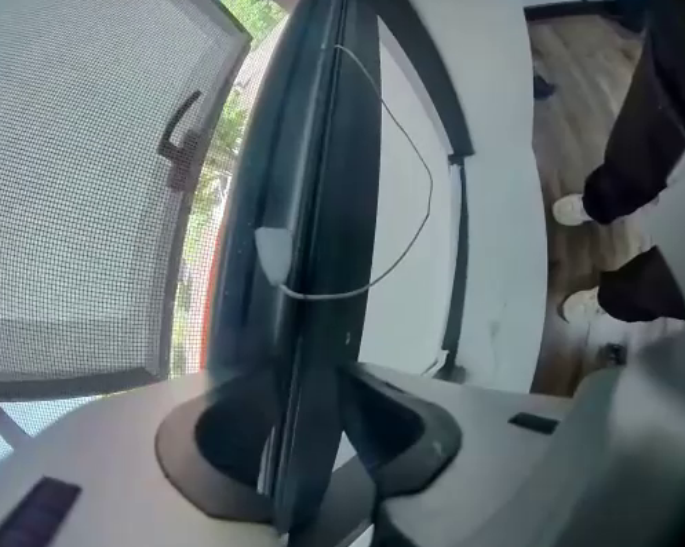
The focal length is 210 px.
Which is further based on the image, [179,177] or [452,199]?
[452,199]

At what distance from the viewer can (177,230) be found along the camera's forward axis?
0.907ft

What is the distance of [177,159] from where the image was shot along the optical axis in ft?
0.845

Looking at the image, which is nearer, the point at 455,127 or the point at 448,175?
the point at 455,127

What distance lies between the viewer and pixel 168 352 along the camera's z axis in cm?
27.5

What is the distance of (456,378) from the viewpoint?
0.737 metres

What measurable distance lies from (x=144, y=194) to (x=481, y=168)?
1124 mm

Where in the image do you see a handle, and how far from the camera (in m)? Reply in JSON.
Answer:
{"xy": [166, 143], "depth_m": 0.235}

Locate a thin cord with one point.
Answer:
[430,188]

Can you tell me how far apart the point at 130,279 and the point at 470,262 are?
3.314 ft

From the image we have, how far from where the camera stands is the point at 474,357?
2.405 ft

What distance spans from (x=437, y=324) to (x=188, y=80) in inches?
38.84

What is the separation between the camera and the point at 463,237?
800 mm

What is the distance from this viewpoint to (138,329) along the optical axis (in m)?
0.250

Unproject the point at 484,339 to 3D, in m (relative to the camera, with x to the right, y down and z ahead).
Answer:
(0.543, 0.255, 0.725)

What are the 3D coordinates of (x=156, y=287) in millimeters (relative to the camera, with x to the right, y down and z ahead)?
(-307, 29, 266)

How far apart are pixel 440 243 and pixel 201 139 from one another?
0.760 metres

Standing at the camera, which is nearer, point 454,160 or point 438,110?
point 438,110

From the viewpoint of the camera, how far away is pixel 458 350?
0.766 metres
